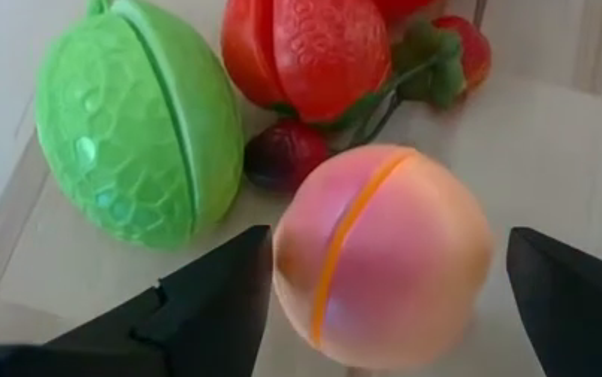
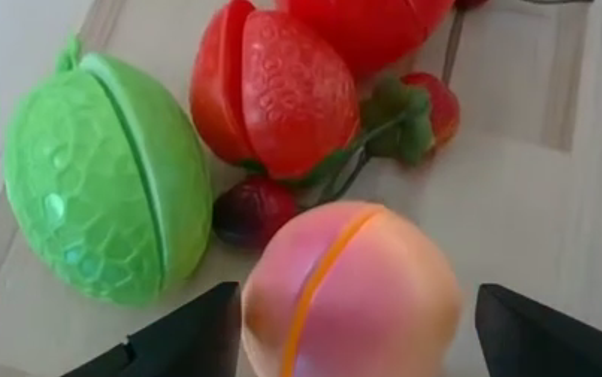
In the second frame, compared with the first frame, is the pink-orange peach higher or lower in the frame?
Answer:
lower
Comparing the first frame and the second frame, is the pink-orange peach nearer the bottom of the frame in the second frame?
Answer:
yes
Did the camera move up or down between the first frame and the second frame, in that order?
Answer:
up
